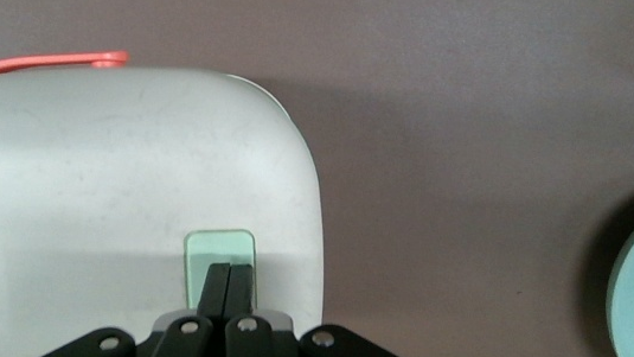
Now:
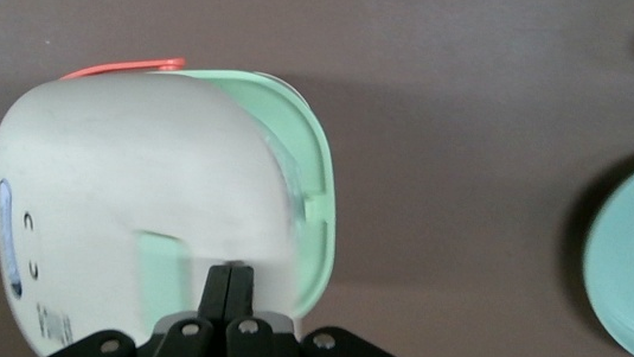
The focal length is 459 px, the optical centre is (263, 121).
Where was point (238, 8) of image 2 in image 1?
out of view
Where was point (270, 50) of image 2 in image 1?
[244, 48]
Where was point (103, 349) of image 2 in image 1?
on the gripper
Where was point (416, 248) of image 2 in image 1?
[412, 286]
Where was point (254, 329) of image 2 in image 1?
on the gripper
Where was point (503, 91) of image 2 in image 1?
[516, 103]
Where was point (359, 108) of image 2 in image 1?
[349, 120]
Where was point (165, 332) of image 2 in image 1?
on the gripper
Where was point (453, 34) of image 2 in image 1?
[460, 35]
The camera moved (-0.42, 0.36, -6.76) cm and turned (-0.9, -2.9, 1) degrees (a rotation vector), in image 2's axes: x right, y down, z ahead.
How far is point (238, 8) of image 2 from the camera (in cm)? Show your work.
Same point in image 1: out of view, so can't triangulate
Depth by eye: about 40.0 cm
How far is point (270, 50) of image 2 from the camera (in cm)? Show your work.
Same point in image 1: (244, 48)
Lens distortion: small
Corrected for the turn = (244, 48) rotated by (0.9, 2.9, -1) degrees = (266, 41)
Disparity in y = 41 - 50 = -9 px, too small to triangulate
Depth by eye: about 40.2 cm
